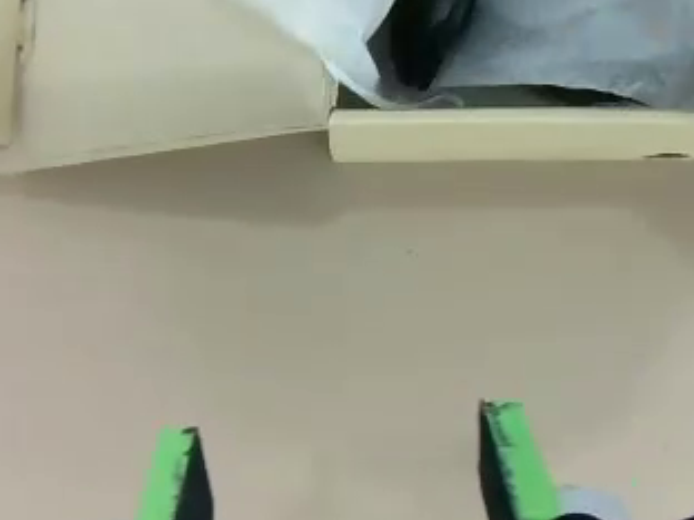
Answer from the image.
- What's the distance from my viewpoint to the table located at [305, 303]? I need it in cm.
- Somewhere near 42.0 cm.
- Between point [328, 7] and the table located at [305, 303], what's the distance? I need it in cm.
- About 16.3 cm, straight-line.
- How far into the scene is point [328, 338], counting from the camera? I need it in cm.
- It's about 41.9 cm away.
- i need the depth for point [328, 7]
I need it in cm.
- The depth is 31.5 cm.
